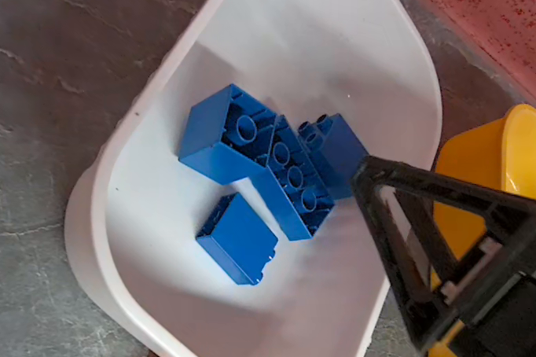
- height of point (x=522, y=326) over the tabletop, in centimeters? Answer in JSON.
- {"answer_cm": 15.8}
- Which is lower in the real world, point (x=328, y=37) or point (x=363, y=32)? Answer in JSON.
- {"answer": "point (x=328, y=37)"}
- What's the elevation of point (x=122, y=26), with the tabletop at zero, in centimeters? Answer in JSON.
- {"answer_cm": 0.0}
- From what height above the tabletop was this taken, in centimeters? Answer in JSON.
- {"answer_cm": 24.8}
